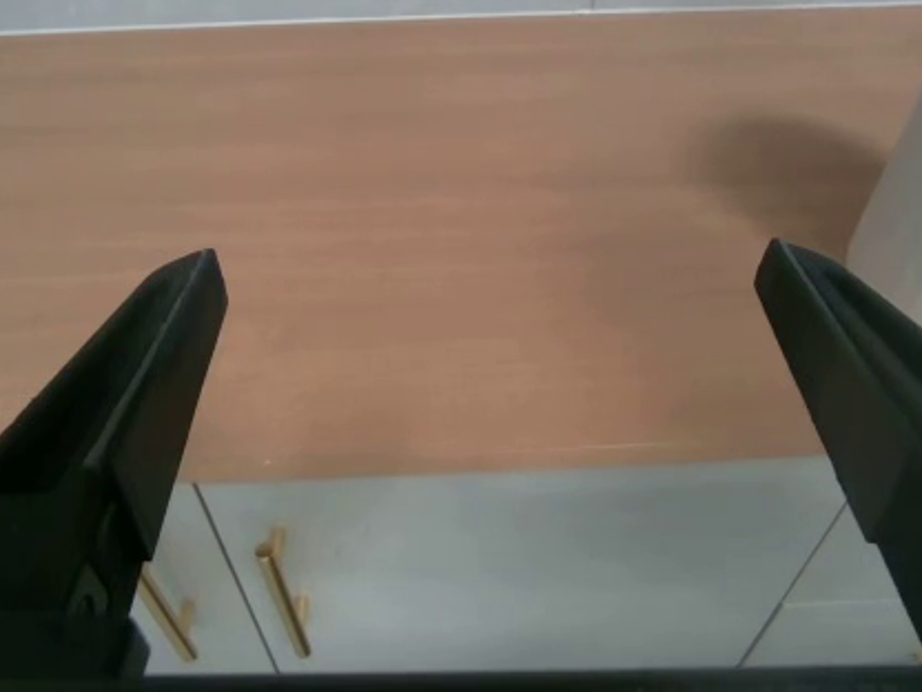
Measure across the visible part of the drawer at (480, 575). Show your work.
Actual size ≈ 34.3 cm
Endpoints: (242, 586), (800, 561)
Size in pixels = √((800 − 242)² + (586 − 561)²) = 559 px
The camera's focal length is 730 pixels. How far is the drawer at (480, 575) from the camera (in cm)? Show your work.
Depth = focal length × actual size ÷ size in pixels = 730 × 34.3 ÷ 559 = 44.8 cm
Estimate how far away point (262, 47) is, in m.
0.694
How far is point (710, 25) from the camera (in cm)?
72.6
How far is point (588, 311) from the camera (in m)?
0.418
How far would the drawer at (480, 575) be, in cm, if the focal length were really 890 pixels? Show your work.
Depth = focal length × actual size ÷ size in pixels = 890 × 34.3 ÷ 559 = 54.6 cm
